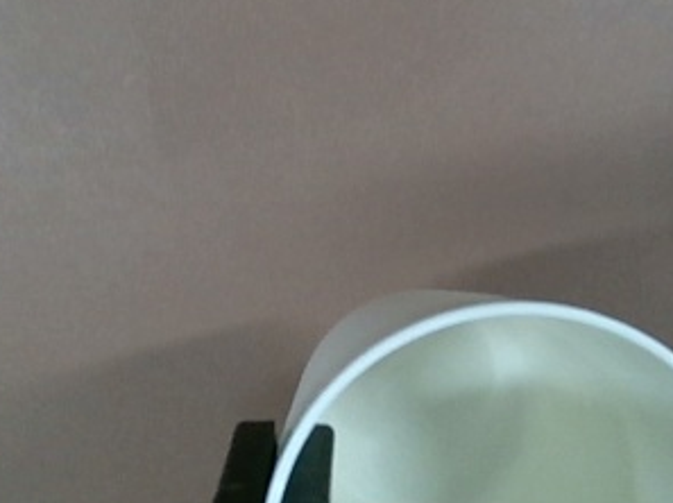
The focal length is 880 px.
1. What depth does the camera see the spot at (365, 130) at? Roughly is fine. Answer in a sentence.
The camera is 0.27m from the spot at (365, 130).
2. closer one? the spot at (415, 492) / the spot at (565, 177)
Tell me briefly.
Closer: the spot at (415, 492)
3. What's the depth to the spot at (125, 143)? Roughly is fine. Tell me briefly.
Roughly 0.27m from the viewpoint.
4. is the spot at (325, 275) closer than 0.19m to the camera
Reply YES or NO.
NO
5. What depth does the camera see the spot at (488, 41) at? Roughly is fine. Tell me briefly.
Roughly 0.27m.
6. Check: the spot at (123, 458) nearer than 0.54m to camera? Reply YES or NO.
YES
